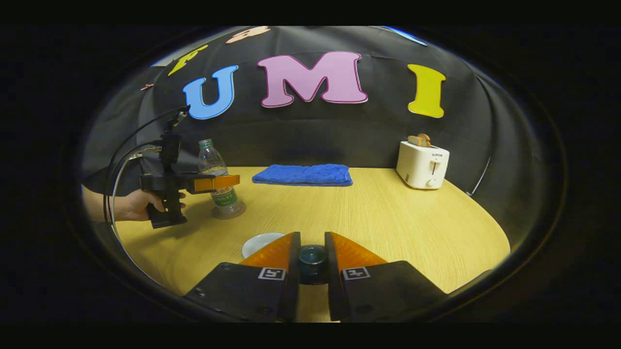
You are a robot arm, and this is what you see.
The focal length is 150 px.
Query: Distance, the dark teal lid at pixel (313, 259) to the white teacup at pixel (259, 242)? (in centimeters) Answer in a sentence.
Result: In the real scene, the dark teal lid at pixel (313, 259) and the white teacup at pixel (259, 242) are separated by 14.7 cm, point to point.
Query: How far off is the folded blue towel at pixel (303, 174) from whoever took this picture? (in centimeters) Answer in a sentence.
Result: The folded blue towel at pixel (303, 174) is at a depth of 51.2 cm.
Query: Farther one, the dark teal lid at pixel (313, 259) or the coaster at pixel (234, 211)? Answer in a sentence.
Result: Between the coaster at pixel (234, 211) and the dark teal lid at pixel (313, 259), the one that lies farther from the camera is the coaster.
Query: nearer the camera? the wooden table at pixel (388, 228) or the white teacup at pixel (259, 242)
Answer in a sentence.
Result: In the depth comparison of the wooden table at pixel (388, 228) and the white teacup at pixel (259, 242), the closer one is the white teacup.
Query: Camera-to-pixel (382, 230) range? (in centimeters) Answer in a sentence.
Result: From the viewpoint of this photo, pixel (382, 230) is 25.2 cm away.
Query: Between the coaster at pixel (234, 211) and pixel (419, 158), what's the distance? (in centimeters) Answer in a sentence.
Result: The coaster at pixel (234, 211) and pixel (419, 158) sit about 53.2 cm from each other.
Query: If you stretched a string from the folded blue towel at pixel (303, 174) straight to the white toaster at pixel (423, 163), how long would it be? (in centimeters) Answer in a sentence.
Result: The distance of the folded blue towel at pixel (303, 174) from the white toaster at pixel (423, 163) is about 40.4 cm.
